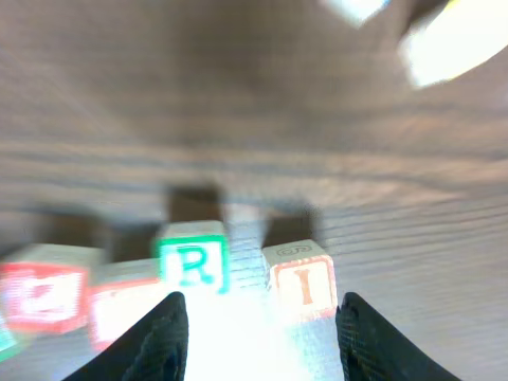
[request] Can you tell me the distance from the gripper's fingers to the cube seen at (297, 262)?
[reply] 6.0 centimeters.
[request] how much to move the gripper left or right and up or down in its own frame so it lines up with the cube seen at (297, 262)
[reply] 1.8 centimeters right; 2.4 centimeters down.
